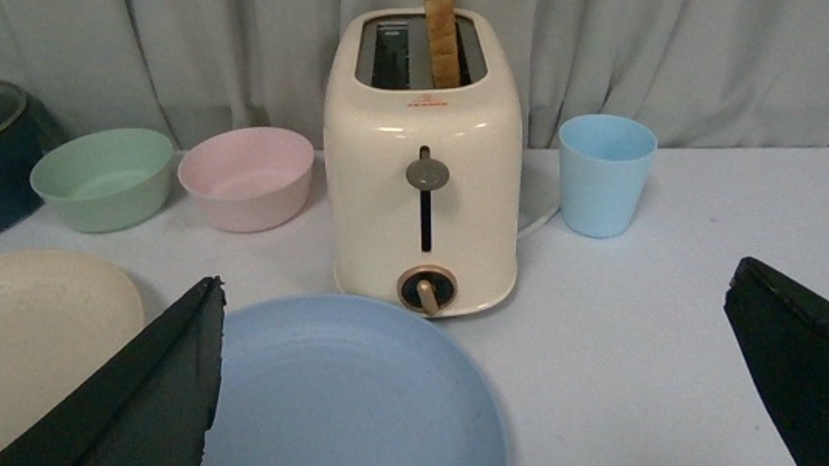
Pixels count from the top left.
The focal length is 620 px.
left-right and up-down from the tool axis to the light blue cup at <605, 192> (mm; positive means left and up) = [-150, -206]
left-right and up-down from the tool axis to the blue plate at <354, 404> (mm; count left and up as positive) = [37, -255]
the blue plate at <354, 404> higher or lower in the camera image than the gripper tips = lower
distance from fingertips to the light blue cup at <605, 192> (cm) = 41.0
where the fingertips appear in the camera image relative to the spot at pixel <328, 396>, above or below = above
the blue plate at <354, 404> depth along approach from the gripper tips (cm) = 16.7
